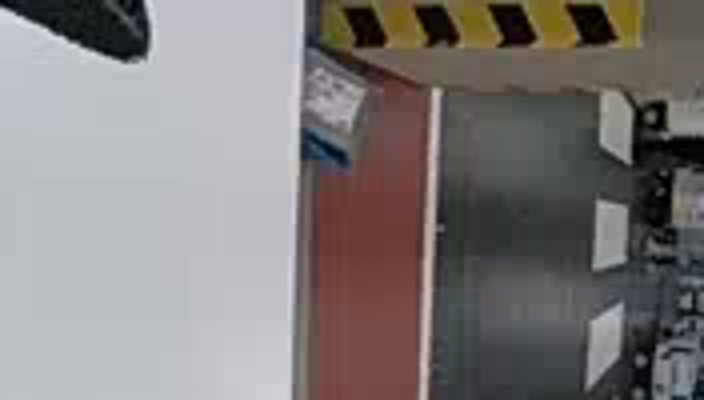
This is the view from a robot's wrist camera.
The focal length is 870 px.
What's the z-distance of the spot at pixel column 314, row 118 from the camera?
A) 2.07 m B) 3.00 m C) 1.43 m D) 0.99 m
A)
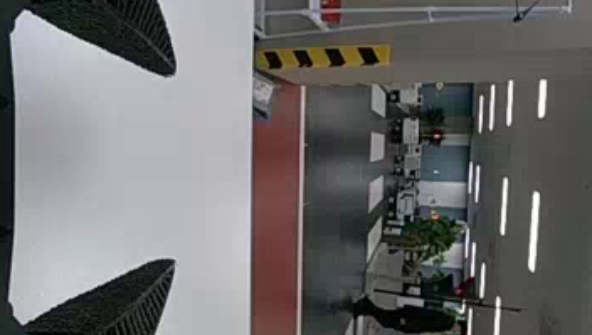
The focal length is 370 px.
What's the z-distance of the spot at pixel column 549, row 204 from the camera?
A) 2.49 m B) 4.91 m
B)
